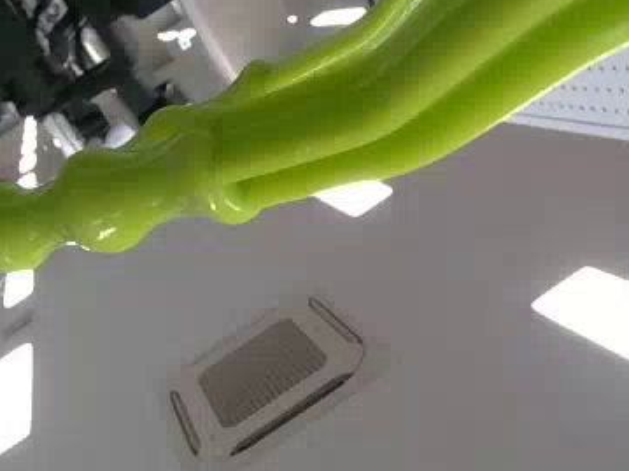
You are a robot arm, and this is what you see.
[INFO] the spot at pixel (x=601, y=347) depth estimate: 237.0 centimetres
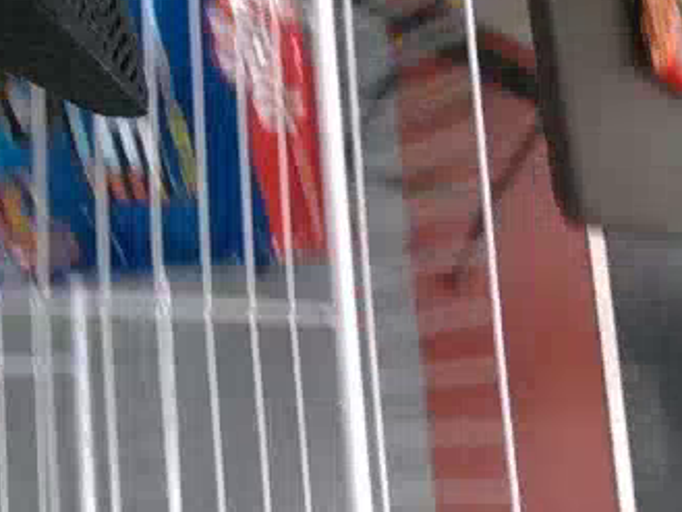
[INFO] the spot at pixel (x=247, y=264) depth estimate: 42.7 centimetres
